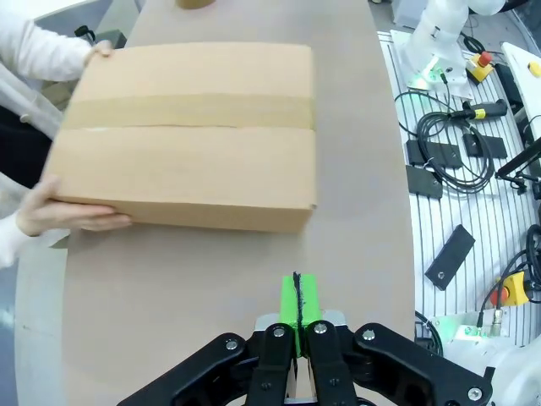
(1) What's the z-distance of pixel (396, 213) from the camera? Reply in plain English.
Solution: The depth of pixel (396, 213) is 0.482 m.
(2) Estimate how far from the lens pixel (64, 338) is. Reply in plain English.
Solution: The distance between the lens and pixel (64, 338) is 0.416 m.
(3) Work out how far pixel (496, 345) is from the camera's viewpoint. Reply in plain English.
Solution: From where the picture was taken, pixel (496, 345) is about 0.416 m away.
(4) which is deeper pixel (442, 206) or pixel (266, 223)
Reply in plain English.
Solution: When pixel (442, 206) and pixel (266, 223) are compared by camera distance, the farther is pixel (442, 206).
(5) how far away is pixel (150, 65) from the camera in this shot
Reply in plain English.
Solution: Pixel (150, 65) appears at a camera distance of 0.391 m.
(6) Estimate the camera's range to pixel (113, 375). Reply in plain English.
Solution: Judging by eye, pixel (113, 375) is 0.402 m from the camera.
